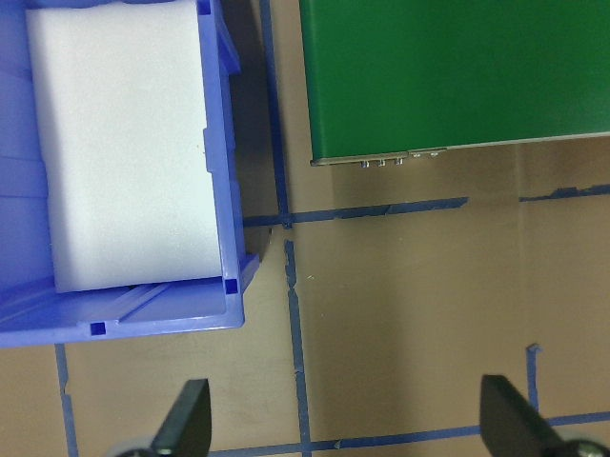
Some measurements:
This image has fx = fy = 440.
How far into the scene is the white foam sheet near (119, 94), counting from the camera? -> 39.6 centimetres.
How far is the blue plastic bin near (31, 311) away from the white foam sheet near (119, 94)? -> 19.9 centimetres.
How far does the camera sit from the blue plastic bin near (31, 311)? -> 35.7 centimetres.
